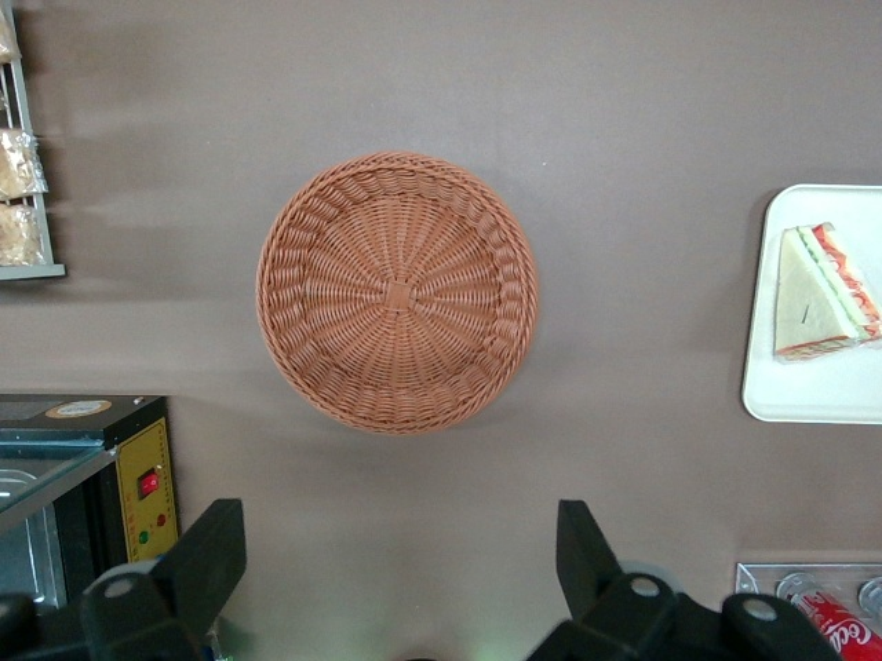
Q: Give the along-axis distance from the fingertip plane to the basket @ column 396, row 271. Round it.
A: 44 centimetres
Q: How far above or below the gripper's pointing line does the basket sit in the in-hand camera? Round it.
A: up 5 centimetres
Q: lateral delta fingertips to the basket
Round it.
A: left 4 centimetres
